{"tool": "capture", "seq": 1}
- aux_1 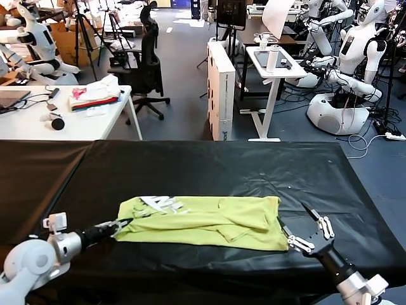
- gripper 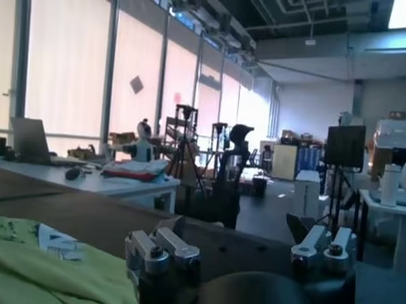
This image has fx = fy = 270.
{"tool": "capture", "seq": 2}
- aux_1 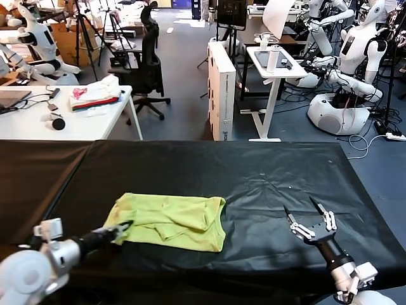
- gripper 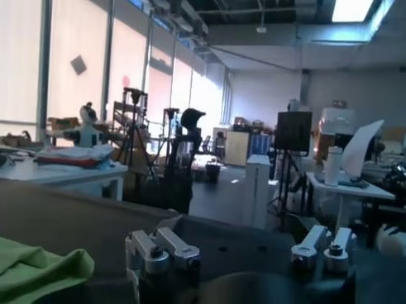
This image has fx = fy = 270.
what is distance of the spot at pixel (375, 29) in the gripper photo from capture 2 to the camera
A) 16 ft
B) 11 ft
A)
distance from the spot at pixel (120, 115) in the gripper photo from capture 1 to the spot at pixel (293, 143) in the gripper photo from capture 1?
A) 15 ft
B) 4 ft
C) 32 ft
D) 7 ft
A)
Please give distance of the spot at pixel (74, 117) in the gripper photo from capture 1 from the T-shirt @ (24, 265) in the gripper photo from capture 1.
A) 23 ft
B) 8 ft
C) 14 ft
C)
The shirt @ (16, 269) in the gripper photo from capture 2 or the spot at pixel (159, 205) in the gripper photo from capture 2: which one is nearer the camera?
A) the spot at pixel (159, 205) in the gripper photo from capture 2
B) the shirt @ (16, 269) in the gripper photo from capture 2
B)
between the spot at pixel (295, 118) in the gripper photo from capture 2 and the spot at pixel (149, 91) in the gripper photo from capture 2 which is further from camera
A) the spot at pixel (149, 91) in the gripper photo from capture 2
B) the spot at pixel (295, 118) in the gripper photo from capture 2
A)
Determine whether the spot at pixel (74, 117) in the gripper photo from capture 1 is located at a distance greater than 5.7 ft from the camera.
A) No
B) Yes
B)
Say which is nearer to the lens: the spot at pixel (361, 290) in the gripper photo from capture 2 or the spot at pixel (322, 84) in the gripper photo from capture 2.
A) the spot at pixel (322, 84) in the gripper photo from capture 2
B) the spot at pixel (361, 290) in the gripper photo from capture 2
B)
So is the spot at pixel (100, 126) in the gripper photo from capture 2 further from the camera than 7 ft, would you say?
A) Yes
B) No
A)
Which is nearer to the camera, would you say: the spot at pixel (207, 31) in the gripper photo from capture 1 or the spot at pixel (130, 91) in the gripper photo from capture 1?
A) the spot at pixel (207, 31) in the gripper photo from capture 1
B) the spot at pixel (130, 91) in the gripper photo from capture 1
B)
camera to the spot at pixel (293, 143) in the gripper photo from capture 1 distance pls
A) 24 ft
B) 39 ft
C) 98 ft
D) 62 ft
A)
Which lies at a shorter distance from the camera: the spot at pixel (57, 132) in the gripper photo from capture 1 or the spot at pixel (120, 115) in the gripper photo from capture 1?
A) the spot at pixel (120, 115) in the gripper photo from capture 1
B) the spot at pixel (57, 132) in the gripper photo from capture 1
B)
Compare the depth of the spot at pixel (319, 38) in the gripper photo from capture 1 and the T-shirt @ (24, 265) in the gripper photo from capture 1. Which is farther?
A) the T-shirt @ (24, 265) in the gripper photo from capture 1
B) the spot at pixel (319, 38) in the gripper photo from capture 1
B)
